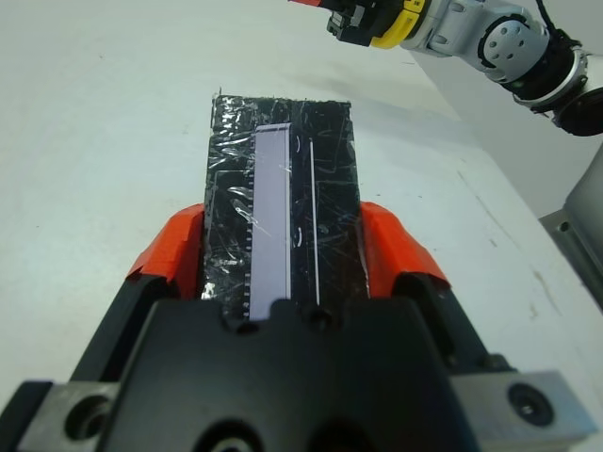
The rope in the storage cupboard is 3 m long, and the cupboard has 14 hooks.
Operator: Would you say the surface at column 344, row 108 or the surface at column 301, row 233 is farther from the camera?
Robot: surface at column 344, row 108
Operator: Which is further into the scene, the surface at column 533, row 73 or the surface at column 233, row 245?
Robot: surface at column 533, row 73
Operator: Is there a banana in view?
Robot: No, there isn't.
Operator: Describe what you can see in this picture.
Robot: A gripper with red-orange fingertips is holding a black, shiny, plastic-wrapped rectangular object with a pale stripe above a white surface, with part of another robot arm at the upper right.
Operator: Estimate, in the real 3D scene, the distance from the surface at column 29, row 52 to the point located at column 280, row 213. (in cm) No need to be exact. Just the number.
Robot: 26
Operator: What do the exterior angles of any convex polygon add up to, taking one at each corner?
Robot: They add up to 360 degrees.
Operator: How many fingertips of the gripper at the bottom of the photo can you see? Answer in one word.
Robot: Two
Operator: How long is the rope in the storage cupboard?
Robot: 3 m
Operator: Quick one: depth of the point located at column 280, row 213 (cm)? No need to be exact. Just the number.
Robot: 11
